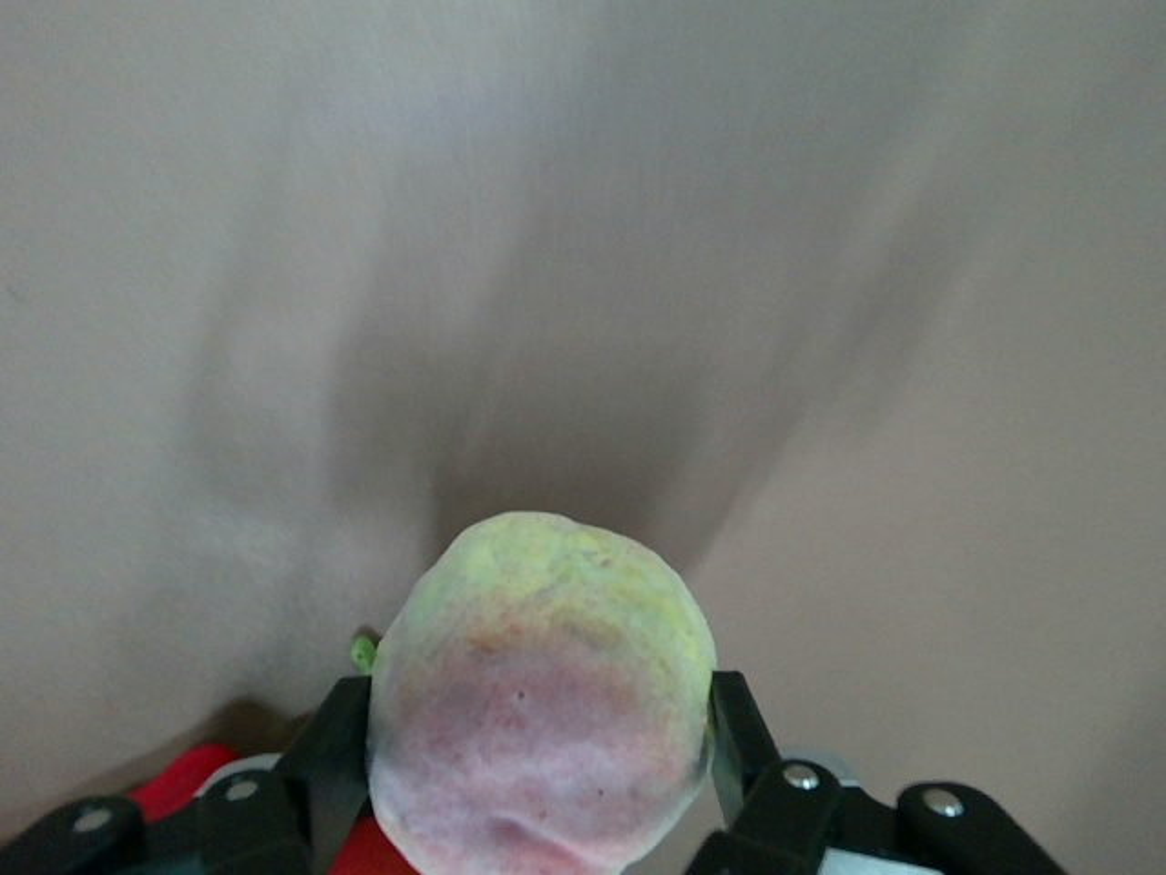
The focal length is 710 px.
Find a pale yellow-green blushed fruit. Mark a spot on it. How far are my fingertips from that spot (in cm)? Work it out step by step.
Where the fingertips would meet: pixel (541, 697), depth: about 16.4 cm
Pale yellow-green blushed fruit: pixel (540, 733), depth: about 12.8 cm
Forward = object depth - fingertip depth = 12.8 - 16.4 = -3.6 cm
Right of the fingertips: about 0.2 cm
Down from the fingertips: about -0.6 cm
Straight-line distance = sqrt(forward^2 + right^2 + down^2) = sqrt((-3.6)^2 + 0.2^2 + (-0.6)^2) = 3.7 cm
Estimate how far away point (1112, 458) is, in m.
0.209
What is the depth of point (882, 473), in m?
0.200
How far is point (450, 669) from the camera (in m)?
0.130
